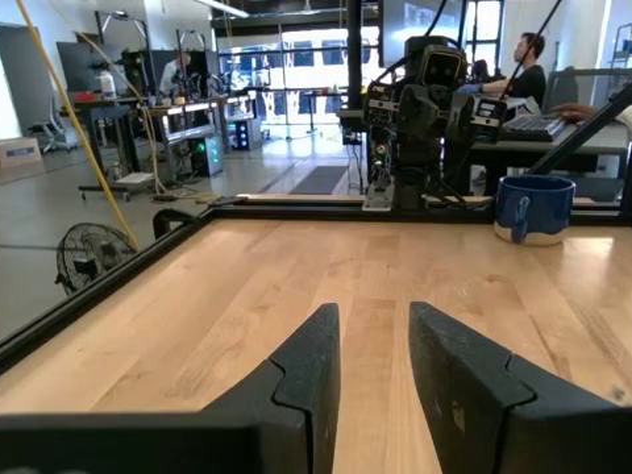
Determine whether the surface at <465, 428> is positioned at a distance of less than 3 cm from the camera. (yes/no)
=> no
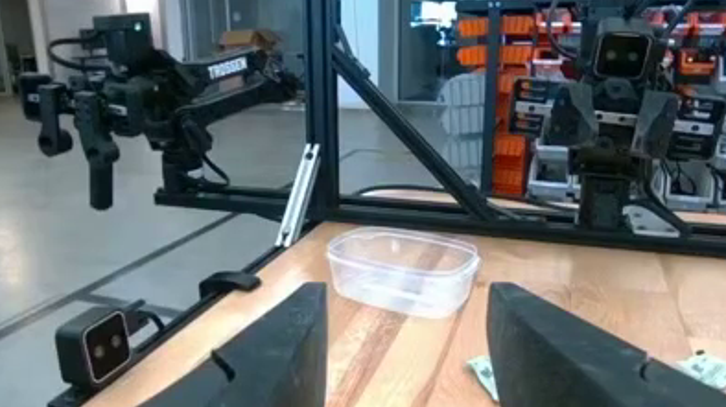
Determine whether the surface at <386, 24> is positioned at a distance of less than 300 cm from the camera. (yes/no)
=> no
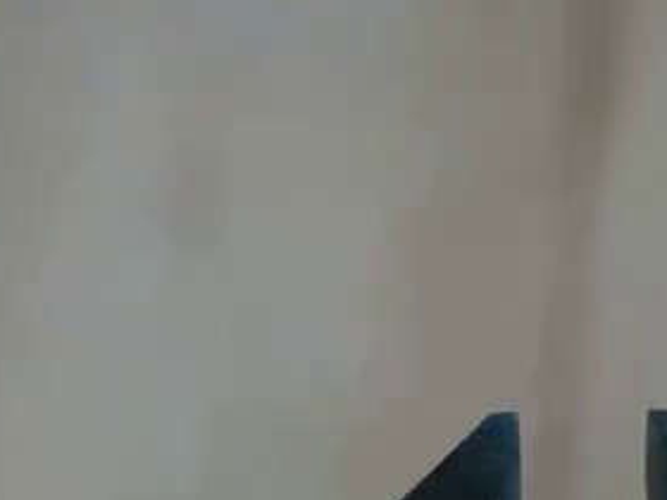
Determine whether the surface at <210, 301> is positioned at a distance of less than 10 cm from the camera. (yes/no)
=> no
